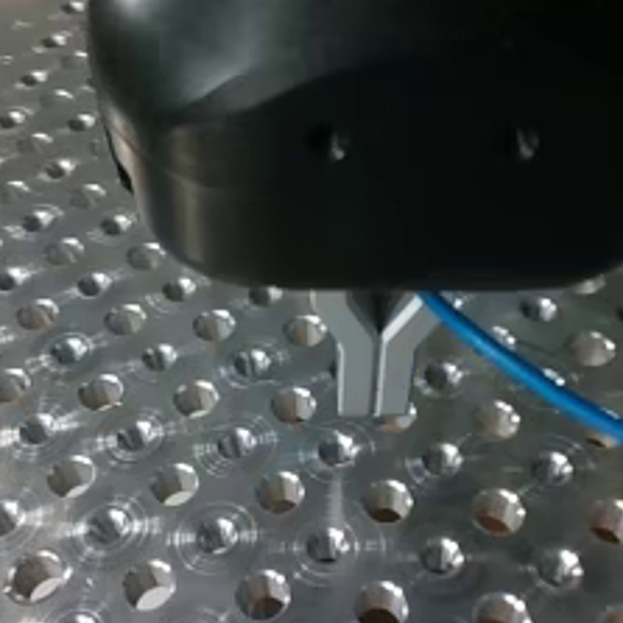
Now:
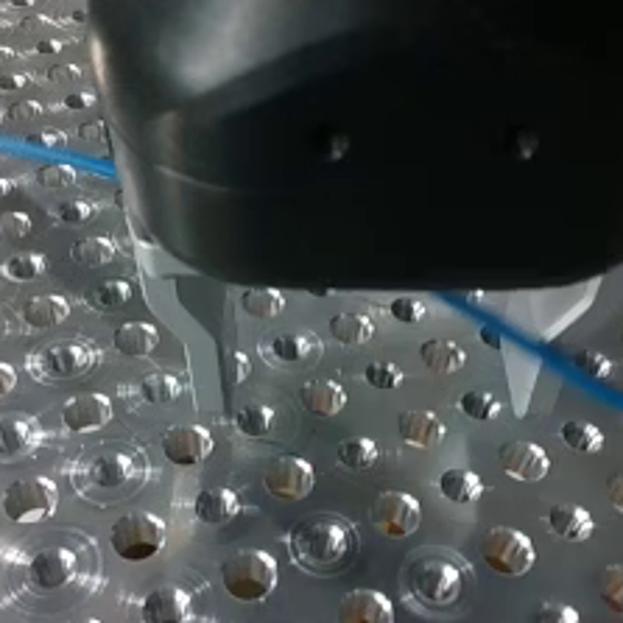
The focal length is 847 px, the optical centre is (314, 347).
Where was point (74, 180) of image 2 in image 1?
hidden
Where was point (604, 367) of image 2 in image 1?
out of view
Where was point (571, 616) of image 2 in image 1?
out of view
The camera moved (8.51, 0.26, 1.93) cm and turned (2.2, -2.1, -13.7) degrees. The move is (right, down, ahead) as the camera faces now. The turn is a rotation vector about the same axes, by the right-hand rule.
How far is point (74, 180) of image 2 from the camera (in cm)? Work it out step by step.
Match in image 1: hidden, so can't triangulate
Estimated depth ≈ 20.4 cm
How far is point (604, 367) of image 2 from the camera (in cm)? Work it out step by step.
Match in image 1: out of view, so can't triangulate
Estimated depth ≈ 18.0 cm
